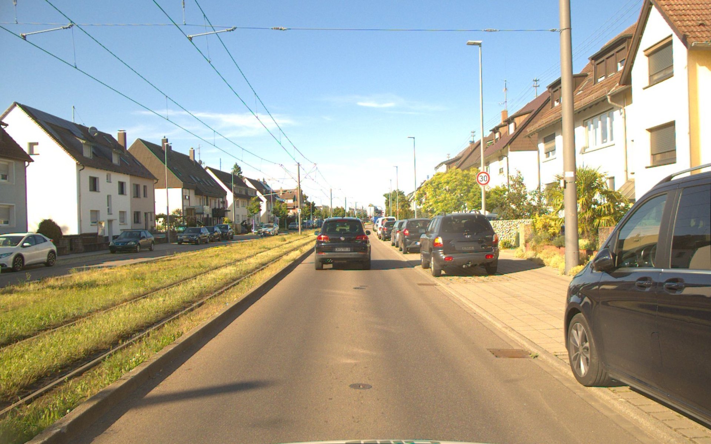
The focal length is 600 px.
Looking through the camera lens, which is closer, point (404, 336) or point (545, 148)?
point (404, 336)

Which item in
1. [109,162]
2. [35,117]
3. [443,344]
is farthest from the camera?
[109,162]

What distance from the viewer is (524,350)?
756 centimetres

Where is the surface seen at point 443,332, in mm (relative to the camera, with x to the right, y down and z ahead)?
(1186, 1587, 8691)

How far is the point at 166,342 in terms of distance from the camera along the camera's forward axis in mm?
7169

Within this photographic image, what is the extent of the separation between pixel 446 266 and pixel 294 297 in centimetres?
572

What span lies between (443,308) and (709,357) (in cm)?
736

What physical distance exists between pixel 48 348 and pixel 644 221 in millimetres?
6731

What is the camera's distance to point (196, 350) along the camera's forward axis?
7.30m

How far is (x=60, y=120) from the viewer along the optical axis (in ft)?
186

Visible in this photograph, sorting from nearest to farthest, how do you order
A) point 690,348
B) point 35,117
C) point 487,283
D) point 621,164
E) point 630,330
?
point 690,348, point 630,330, point 487,283, point 621,164, point 35,117

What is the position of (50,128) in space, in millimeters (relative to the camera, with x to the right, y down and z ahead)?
(-26971, -7465, 51855)

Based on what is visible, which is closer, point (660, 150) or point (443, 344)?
point (443, 344)

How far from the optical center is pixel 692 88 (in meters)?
19.0

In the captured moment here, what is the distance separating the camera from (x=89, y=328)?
853 cm

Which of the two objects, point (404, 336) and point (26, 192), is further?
point (26, 192)

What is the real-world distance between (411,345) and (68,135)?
5256 centimetres

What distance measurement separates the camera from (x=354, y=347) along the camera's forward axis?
301 inches

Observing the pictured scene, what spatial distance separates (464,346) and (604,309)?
263 cm

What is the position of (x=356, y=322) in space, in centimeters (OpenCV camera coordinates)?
(-7, 156, 936)

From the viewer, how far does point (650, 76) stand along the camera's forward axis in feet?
71.9

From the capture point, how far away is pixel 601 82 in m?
29.8

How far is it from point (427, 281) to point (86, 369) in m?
10.8
